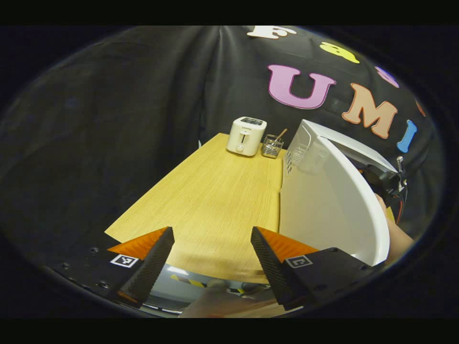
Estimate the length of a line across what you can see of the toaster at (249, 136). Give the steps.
True size ≈ 12.4 cm
Endpoints: (230, 131), (261, 140)
Apparent size = sqrt((261 - 230)^2 + (140 - 131)^2) = 32 px
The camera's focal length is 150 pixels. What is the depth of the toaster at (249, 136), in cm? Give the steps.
Distance = focal length * true size / apparent size = 150 * 12.4 / 32 = 58.1 cm
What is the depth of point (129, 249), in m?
0.09
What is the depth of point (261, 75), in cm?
55.6
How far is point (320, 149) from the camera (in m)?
0.26
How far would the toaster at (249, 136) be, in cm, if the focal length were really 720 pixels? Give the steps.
Distance = focal length * true size / apparent size = 720 * 12.4 / 32 = 279.0 cm
